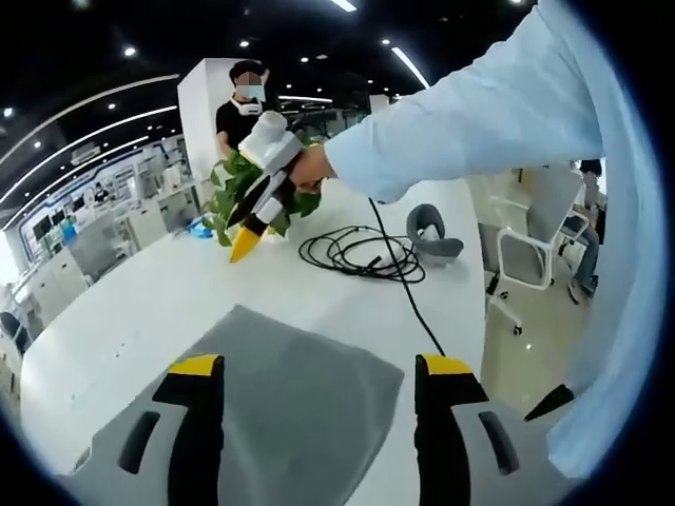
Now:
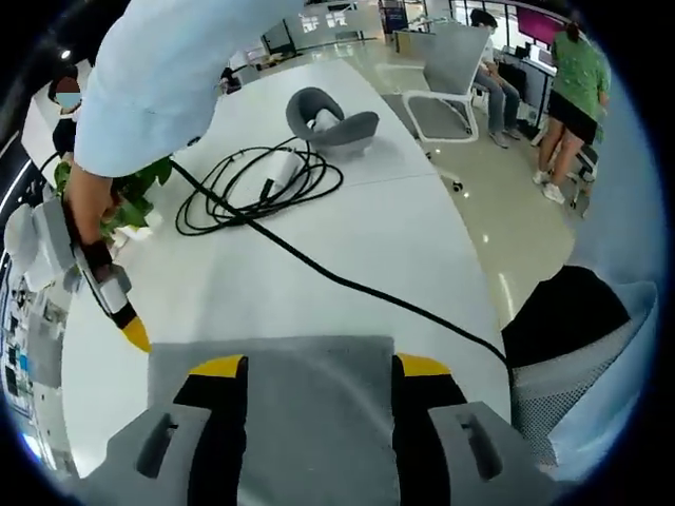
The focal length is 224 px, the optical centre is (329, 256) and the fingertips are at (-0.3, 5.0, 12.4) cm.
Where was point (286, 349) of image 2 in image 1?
[340, 350]
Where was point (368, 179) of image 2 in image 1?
[439, 284]
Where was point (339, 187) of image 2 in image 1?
[419, 281]
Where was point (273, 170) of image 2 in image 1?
[384, 251]
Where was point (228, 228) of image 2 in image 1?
[339, 272]
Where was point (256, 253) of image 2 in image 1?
[351, 295]
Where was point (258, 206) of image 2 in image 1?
[365, 269]
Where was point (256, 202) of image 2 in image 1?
[364, 266]
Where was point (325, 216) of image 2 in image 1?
[404, 295]
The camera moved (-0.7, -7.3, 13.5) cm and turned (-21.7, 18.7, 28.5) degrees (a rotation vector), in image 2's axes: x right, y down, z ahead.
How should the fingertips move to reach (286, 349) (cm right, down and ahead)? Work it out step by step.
Match in image 1: (340, 350)
Lens distortion: small
Corrected for the turn = (340, 350) rotated by (21.7, -18.7, -28.5) degrees = (291, 266)
Parallax in y = 266 - 349 = -83 px
Pixels from centre = 266 - 256 = 10 px
Depth = (focal length * move down - pixels from centre * move ahead) / parallax = (224 * (-7.3) - 10 * 13.5) / (-83) = (-1635.2 - 135) / (-83) = -1770.2 / (-83) = 21.3 cm
Right of the camera: about -4.4 cm
Down from the camera: about 9.6 cm
From the fingertips = (right, down, depth) - fingertips = (-4.4, 9.6, 21.3) - (-0.3, 5.0, 12.4) = (-4.1, 4.6, 8.9) cm
Would the fingertips close on that exact spot? no
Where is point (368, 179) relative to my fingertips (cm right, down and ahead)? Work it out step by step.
Match in image 1: (439, 284)
Lens distortion: too large to triangulate
Depth by eye: about 30.2 cm
Right of the camera: about 5.6 cm
Down from the camera: about -10.9 cm
From the fingertips = (right, down, depth) - fingertips = (5.6, -10.9, 30.2) - (-0.3, 5.0, 12.4) = (5.9, -15.9, 17.8) cm
Would the fingertips close on that exact spot? no
